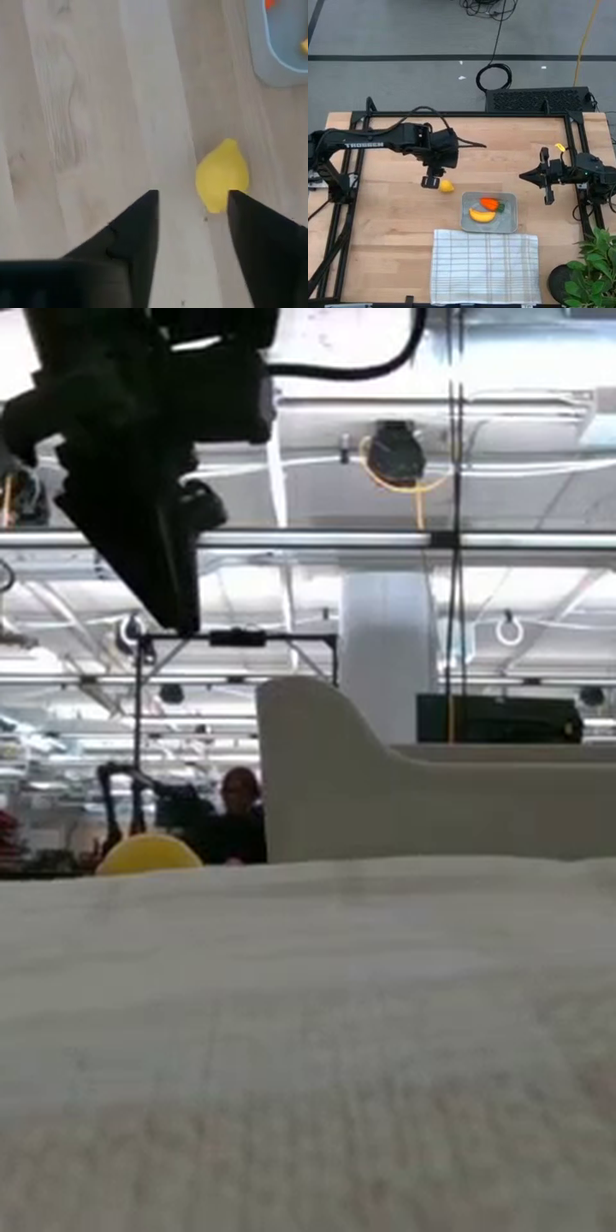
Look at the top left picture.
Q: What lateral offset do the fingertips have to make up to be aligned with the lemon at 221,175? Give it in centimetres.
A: right by 2.8 centimetres
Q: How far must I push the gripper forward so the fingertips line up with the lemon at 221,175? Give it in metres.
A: 0.101 metres
